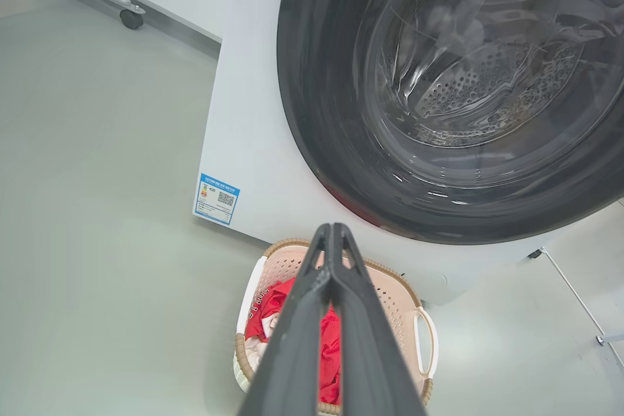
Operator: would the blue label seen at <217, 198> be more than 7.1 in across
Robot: No.
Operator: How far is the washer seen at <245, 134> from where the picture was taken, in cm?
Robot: Roughly 42 cm from the viewpoint.
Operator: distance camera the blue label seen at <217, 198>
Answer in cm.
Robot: Estimated at 52 cm.
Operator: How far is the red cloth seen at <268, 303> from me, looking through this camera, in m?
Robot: Looks like 0.48 m.
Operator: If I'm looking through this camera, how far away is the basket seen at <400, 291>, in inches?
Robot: Approximately 21 in.
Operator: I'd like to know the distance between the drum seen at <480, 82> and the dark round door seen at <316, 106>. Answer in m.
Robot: ~0.21 m
